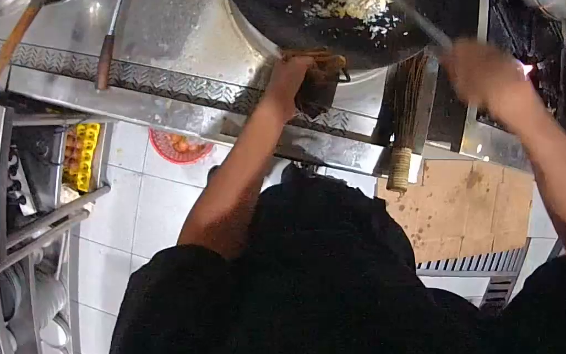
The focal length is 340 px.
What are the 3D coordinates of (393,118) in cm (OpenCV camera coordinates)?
(23.9, -12.1, 69.5)

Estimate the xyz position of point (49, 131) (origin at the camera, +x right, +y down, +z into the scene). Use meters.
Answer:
(-0.725, -0.118, 0.868)

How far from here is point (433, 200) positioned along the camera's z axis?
149.2 cm

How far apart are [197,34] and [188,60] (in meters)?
0.06

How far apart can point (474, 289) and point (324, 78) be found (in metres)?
1.66

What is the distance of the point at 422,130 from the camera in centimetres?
68.9

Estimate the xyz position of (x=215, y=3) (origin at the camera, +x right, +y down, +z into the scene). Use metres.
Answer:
(-0.144, -0.364, 0.643)

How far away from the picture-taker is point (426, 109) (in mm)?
690

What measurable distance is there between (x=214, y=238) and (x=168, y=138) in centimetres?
90.9

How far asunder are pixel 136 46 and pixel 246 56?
0.813 feet

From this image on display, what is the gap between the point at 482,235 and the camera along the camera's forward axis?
5.059 feet

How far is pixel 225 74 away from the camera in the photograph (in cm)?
66.9

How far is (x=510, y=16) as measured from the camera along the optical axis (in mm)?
598

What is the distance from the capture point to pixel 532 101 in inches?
10.68

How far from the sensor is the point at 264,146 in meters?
0.46

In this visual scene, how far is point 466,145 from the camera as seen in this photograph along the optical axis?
659 mm

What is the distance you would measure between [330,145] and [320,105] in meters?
0.18
